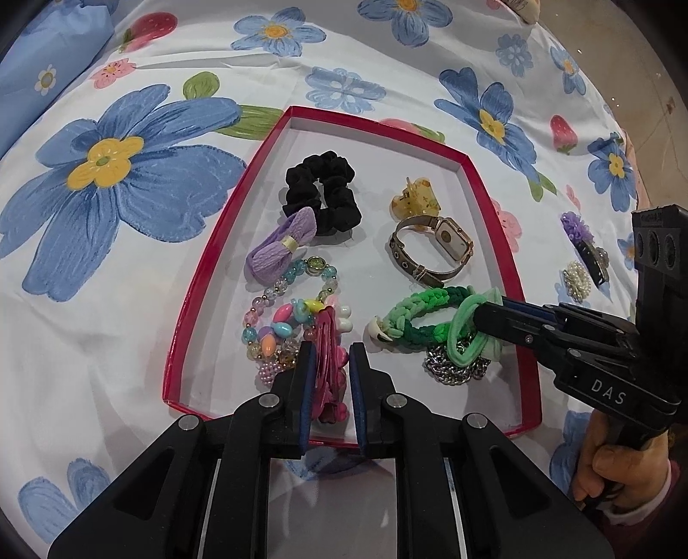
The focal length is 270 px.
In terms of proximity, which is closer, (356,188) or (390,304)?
(390,304)

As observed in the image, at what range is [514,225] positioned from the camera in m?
0.257

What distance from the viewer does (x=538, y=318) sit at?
0.375 ft

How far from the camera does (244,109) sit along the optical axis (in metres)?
0.229

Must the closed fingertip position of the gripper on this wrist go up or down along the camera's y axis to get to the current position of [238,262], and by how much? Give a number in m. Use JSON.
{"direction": "up", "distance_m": 0.047}

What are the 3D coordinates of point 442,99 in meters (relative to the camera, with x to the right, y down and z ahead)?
(0.194, -0.320, 0.352)

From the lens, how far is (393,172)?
0.244 meters

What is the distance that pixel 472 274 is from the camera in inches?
7.69

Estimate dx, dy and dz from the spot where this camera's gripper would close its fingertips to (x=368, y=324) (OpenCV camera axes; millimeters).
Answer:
(22, -10, 25)

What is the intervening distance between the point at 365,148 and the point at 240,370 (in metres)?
0.243

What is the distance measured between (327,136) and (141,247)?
0.211 metres

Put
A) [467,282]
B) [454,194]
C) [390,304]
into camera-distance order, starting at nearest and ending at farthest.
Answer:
[390,304] → [467,282] → [454,194]

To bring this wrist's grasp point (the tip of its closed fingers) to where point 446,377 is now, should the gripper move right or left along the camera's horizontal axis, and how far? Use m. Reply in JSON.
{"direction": "right", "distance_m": 0.071}

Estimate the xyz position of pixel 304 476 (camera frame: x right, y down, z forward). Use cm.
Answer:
(-1.2, 8.8, 9.7)

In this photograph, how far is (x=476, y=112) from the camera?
37.3 centimetres

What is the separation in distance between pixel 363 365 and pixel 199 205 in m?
0.150

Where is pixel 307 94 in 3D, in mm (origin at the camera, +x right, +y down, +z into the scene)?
(-32, -247, 283)

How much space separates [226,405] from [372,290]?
11.1 cm

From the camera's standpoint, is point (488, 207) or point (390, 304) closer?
point (390, 304)

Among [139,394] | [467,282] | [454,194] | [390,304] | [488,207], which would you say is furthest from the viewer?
[454,194]

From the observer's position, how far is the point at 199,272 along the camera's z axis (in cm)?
12.3

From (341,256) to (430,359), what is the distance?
88 mm

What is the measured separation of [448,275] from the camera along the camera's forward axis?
176 millimetres

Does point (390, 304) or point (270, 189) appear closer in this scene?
point (390, 304)

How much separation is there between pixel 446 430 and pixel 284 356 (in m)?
0.085

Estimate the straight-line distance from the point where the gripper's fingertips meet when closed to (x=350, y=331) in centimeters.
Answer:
2.3

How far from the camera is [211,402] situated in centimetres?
11.1
